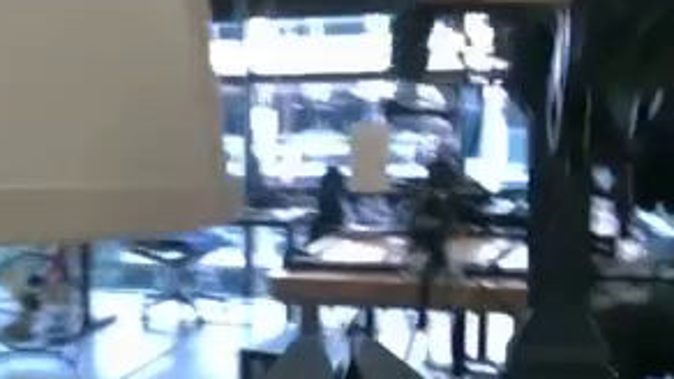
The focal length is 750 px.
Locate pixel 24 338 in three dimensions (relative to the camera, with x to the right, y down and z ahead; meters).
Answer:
(-1.761, 0.835, 4.016)

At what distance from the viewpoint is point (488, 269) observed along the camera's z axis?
1842mm

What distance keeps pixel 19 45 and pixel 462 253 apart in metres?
1.743

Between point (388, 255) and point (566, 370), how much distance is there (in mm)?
1613

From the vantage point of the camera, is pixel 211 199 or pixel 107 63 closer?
pixel 107 63

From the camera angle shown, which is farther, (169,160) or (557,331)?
(557,331)

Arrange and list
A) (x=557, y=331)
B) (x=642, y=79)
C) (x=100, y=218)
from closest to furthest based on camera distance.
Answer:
1. (x=642, y=79)
2. (x=100, y=218)
3. (x=557, y=331)

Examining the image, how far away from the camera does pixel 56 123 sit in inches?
8.38

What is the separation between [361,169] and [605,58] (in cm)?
251.7

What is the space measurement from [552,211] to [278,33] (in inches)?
164.61

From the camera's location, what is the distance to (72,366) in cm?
382.3

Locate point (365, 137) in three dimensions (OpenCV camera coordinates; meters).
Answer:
(0.096, -0.180, 2.697)

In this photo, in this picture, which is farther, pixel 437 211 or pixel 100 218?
pixel 437 211

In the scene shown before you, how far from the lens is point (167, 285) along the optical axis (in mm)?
4853

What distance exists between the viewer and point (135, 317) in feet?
15.557

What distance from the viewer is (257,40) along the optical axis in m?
4.621

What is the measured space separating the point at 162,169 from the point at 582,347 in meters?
0.381

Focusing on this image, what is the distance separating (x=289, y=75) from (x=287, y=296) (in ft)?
9.389

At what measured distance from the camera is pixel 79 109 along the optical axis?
22.0 centimetres

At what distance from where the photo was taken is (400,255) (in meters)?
2.122

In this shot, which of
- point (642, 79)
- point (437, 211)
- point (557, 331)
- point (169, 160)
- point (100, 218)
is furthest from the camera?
point (437, 211)

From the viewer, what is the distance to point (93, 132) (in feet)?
0.732

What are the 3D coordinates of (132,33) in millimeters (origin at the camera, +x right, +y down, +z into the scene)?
(-66, -50, 241)
